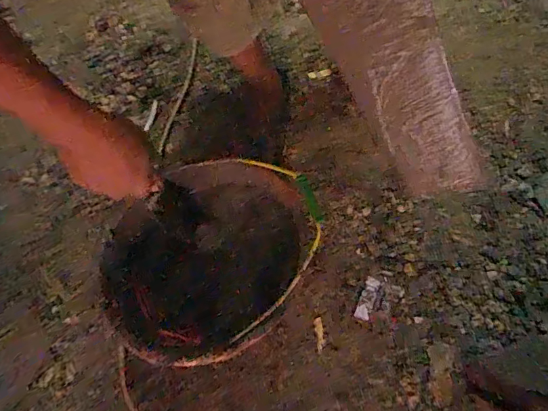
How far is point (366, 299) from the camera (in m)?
0.780
